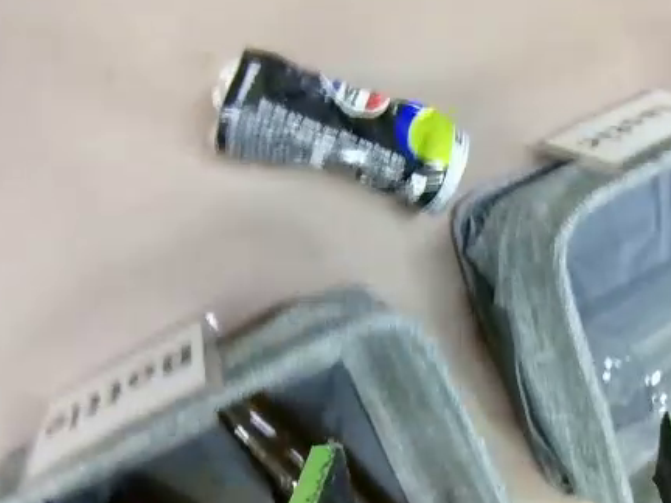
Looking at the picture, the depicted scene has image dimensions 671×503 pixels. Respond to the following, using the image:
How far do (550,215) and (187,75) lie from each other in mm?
216

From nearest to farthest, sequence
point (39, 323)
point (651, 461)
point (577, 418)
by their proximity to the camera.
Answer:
point (577, 418), point (39, 323), point (651, 461)

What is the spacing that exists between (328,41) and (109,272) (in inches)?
7.34

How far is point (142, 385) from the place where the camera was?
266mm

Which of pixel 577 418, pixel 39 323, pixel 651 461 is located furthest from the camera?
pixel 651 461

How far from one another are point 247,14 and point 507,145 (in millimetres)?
181

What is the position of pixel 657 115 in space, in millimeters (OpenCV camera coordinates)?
(206, -93, 317)

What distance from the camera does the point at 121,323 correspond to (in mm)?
310

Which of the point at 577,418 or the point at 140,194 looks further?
the point at 140,194

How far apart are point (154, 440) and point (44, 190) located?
0.544 feet

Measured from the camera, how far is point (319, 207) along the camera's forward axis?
32.7 cm

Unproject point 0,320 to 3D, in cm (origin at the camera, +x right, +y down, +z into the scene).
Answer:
(-20.3, 3.7, 29.7)

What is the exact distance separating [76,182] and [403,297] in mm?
206

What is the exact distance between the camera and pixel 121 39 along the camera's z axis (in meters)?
0.30

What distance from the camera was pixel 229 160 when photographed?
318 millimetres

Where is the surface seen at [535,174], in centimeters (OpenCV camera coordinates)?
(12.8, -5.1, 34.5)

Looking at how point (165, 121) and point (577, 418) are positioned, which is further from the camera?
point (165, 121)

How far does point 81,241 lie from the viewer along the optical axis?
1.001 ft

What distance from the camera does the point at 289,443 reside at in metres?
0.28

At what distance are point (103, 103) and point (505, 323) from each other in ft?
0.86

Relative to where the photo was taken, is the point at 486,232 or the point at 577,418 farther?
the point at 486,232

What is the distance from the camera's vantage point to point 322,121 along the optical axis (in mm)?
277

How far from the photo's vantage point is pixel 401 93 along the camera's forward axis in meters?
0.33
